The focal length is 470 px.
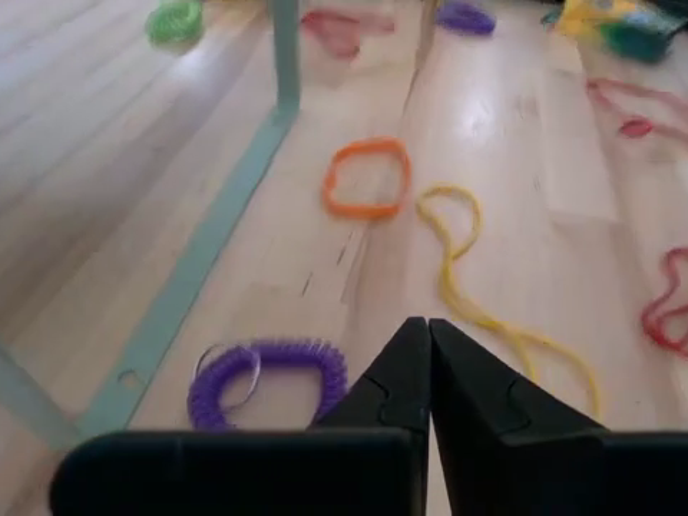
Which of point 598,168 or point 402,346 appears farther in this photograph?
point 598,168

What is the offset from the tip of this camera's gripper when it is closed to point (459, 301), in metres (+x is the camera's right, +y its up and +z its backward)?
(0.031, 0.001, -0.092)

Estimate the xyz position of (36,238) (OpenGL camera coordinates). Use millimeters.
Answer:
(-134, 8, -215)

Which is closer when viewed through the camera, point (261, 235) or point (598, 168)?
point (261, 235)

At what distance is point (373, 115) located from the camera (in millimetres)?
300

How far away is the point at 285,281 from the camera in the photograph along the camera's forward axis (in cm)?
20.4

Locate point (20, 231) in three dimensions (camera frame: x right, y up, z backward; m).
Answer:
(-0.142, 0.012, -0.217)

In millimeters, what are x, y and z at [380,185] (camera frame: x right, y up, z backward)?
(20, 39, -252)

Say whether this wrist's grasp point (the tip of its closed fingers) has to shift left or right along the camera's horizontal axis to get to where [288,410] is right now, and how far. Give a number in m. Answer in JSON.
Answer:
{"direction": "left", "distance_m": 0.039}

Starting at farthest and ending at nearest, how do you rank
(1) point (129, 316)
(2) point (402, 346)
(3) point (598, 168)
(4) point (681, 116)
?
(4) point (681, 116) → (3) point (598, 168) → (1) point (129, 316) → (2) point (402, 346)

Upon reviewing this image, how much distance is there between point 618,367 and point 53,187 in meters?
0.27

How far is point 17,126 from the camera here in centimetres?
27.0

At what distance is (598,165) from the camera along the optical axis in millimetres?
278

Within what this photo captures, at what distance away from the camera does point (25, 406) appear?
0.410 ft

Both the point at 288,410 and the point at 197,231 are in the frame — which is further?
the point at 197,231

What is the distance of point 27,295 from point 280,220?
106mm

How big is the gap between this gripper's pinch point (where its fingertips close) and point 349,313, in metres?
0.09

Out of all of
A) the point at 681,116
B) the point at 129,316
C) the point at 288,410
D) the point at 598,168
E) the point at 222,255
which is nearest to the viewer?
the point at 288,410

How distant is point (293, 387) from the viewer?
0.556ft

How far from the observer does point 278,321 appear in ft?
0.62

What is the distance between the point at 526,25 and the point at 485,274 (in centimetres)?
33.4

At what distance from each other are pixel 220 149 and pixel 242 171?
0.02 meters

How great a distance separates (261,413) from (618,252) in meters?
0.19

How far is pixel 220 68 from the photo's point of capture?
329 mm

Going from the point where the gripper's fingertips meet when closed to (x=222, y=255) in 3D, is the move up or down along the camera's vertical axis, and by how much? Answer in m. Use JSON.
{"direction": "up", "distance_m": 0.021}

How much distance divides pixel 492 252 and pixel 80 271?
183mm

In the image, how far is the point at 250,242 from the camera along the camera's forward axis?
0.22m
